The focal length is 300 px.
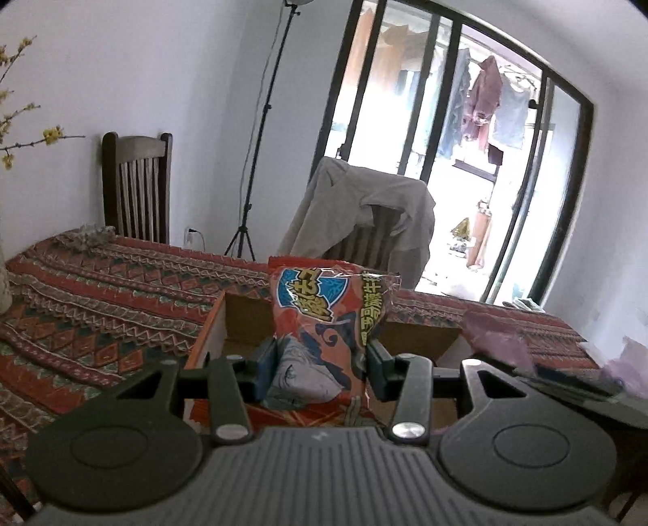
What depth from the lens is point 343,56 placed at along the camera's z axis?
1.590 m

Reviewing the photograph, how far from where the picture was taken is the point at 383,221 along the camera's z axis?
115.7 cm

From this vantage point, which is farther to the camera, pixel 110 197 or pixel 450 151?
pixel 450 151

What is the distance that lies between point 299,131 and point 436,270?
236.0cm

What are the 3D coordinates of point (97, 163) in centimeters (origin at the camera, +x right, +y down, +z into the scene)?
(-58.1, -27.6, 59.0)

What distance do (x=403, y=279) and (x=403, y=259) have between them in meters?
0.083

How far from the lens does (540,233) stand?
7.410 feet

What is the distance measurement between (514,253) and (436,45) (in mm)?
1794

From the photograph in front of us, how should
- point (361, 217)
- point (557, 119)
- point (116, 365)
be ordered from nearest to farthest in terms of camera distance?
point (116, 365) < point (361, 217) < point (557, 119)

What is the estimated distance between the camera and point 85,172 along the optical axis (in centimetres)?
54.9

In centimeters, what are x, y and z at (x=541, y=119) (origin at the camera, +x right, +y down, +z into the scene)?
(178.5, -121.6, 175.0)

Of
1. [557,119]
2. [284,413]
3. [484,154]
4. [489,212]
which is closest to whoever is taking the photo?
[284,413]

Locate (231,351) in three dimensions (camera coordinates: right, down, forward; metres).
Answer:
(-0.111, 0.100, 0.349)

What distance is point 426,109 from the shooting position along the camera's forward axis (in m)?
1.801

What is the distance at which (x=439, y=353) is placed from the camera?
403mm

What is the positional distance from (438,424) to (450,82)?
2165mm

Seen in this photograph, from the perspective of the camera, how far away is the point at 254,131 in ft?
5.018

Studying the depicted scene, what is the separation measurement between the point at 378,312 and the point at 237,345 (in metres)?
0.265

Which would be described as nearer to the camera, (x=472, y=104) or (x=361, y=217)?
(x=361, y=217)

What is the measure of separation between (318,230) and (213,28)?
3.433 feet

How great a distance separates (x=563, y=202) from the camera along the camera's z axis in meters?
2.029

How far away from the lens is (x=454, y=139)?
2.261m

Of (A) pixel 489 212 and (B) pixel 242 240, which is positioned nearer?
(B) pixel 242 240
